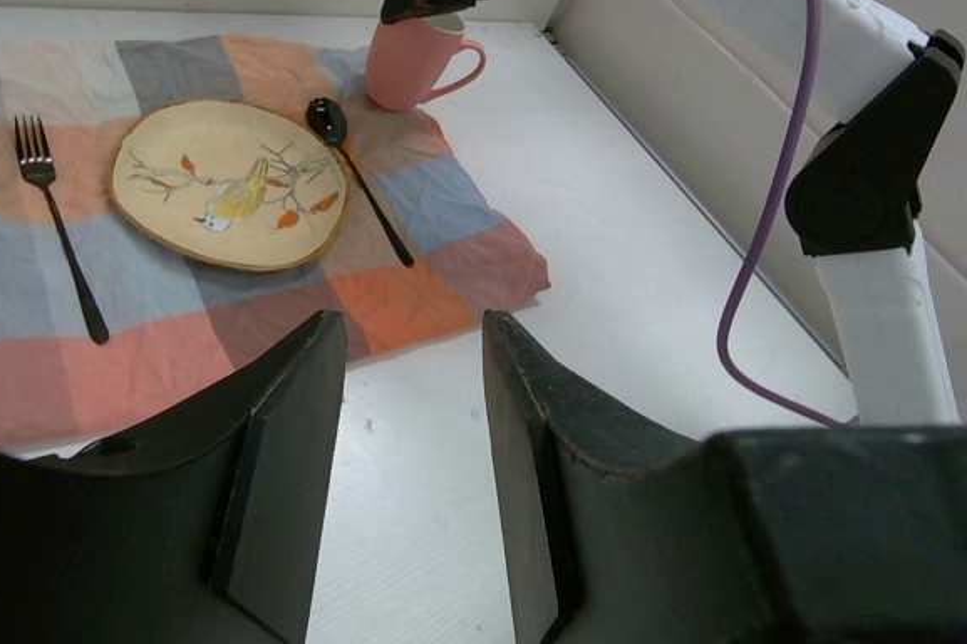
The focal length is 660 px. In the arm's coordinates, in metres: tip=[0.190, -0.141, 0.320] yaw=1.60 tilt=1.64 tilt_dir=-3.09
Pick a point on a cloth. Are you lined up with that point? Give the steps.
Cloth: pixel (190, 321)
Spot straight below the gripper: (231, 639)
Gap right in the picture ≈ -0.070 m
Gap up in the picture ≈ 0.198 m
Picture right, in the arm's axes = (cos(yaw), sin(yaw)) = (cos(1.60), sin(1.60)) = (-0.029, 1.000)
Picture up, in the arm's axes = (-sin(yaw), cos(yaw)) = (-1.000, -0.029)
Move = gap right * picture right + gap up * picture up = -0.070 * (-0.029, 1.000) + 0.198 * (-1.000, -0.029) = (-0.196, -0.076) m
Goal = tip + move = (0.190, -0.141) + (-0.196, -0.076) = (-0.006, -0.217) m
Distance to move = sqrt((-0.196)^2 + (-0.076)^2) = 0.210 m
Lined up (within 0.02 m)? 0.210 >= 0.02, so no
